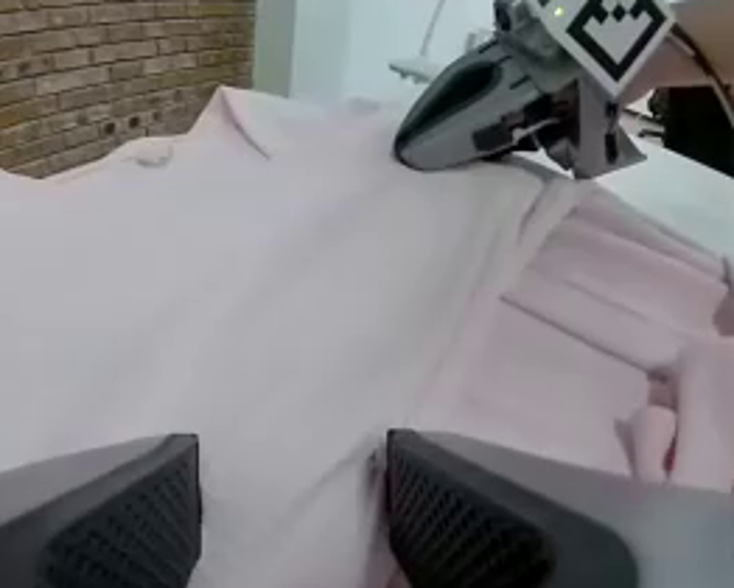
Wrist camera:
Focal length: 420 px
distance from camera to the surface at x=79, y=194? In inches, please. Roughly 8 inches
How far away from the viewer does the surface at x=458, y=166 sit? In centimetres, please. Roughly 29 centimetres
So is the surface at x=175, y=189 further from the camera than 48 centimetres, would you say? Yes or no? No
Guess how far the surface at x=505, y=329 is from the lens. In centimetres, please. Roughly 18 centimetres
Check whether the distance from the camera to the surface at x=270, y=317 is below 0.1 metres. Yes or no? No
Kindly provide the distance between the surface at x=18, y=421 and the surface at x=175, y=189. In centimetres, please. Roughly 16 centimetres
